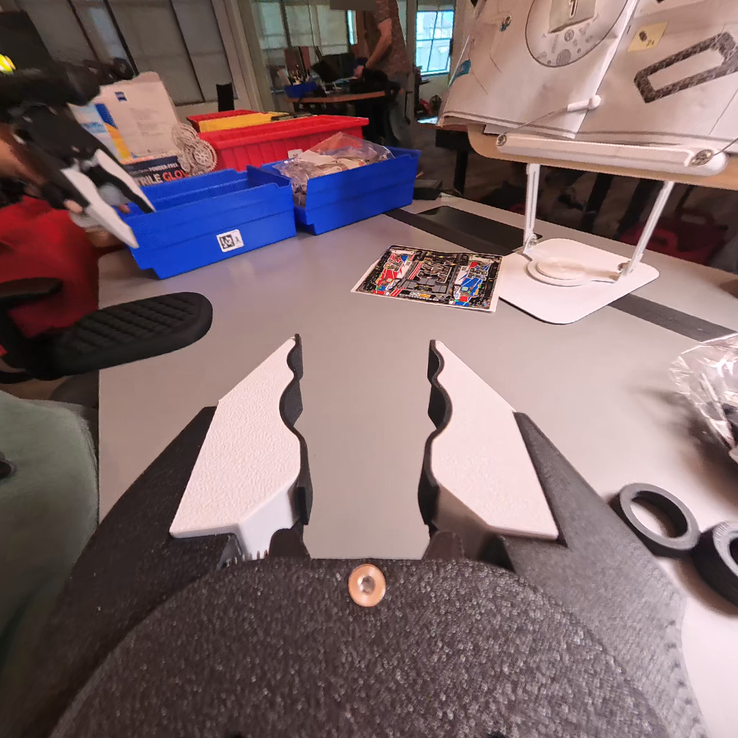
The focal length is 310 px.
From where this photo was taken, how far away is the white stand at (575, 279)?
0.423 m
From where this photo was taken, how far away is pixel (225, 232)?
0.546 m
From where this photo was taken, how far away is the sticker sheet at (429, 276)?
0.477 m
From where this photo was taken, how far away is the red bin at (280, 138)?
0.741 m
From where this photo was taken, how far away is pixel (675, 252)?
1.412 m
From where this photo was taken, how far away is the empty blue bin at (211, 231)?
0.530 m
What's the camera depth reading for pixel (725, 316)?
0.358 m
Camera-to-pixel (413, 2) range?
4.266 m
